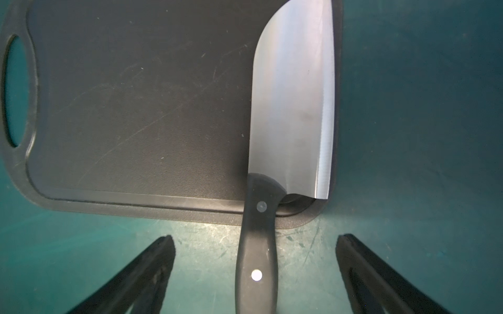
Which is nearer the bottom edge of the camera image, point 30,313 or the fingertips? point 30,313
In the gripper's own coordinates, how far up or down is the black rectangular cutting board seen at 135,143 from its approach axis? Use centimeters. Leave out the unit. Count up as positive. 2.1
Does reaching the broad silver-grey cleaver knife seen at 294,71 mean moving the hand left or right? right
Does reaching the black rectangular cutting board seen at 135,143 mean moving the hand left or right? left
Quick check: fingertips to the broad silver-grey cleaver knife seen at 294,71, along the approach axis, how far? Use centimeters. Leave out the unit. 10.0
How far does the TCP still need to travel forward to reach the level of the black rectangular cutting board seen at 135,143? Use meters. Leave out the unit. 0.087
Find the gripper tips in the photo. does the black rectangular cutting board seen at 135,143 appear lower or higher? higher
